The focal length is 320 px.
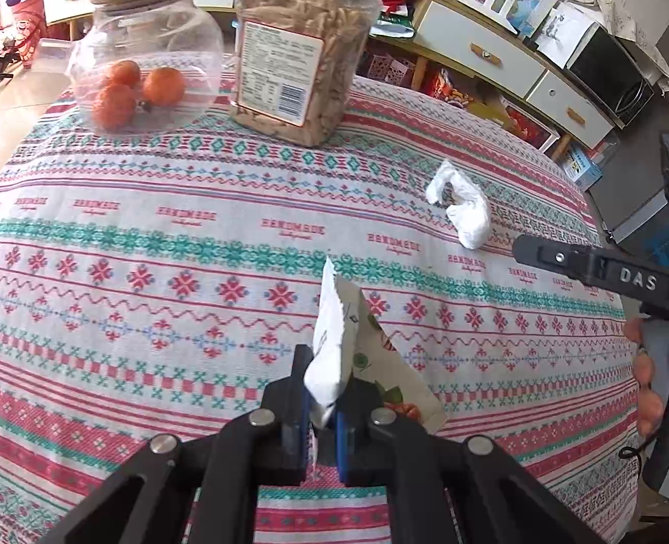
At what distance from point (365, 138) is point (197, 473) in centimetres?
27.2

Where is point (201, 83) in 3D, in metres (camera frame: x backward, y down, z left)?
(-0.234, -0.173, 0.120)

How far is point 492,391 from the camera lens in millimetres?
194

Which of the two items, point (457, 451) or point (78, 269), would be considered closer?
point (457, 451)

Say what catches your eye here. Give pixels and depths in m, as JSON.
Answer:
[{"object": "tissue", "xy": [463, 208], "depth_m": 0.233}, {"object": "patterned tablecloth", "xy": [130, 282], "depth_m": 0.157}, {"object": "torn snack wrapper", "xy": [335, 349], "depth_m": 0.092}]

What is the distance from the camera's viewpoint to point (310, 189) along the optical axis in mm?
222

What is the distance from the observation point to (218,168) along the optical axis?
21.0 centimetres

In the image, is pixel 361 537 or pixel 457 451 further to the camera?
pixel 361 537

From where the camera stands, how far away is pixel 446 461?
0.06 m

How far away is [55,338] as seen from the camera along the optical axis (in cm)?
12.6

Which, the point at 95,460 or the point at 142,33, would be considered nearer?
the point at 95,460

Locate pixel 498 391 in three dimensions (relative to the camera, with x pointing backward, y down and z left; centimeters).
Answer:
(-19.5, 8.6, -12.0)

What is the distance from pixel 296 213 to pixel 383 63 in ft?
3.34

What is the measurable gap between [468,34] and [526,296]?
36.53 inches

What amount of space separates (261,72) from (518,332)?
28.1 centimetres

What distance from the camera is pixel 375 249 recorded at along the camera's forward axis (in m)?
0.21

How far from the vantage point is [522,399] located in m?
0.20

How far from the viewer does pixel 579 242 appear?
1.061ft
